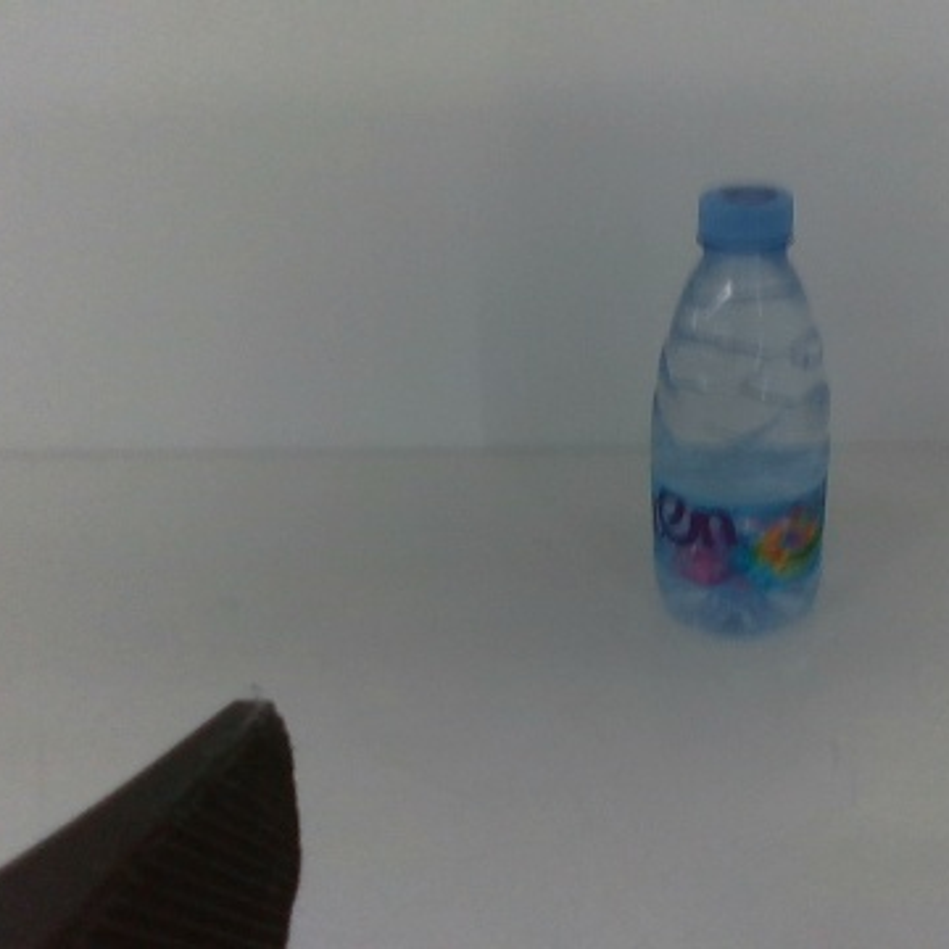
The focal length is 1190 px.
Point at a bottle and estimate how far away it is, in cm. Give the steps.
Position in the image: (739, 438)
Edges: (739, 185), (739, 633)
Apparent size = 633 − 185 = 448 px
Physical size ≈ 16.5 cm
Distance = focal length × physical size / apparent size = 1190 × 16.5 / 448 = 43.8 cm
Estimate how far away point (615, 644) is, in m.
0.468
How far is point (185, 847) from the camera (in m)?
0.093
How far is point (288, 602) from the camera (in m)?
0.498
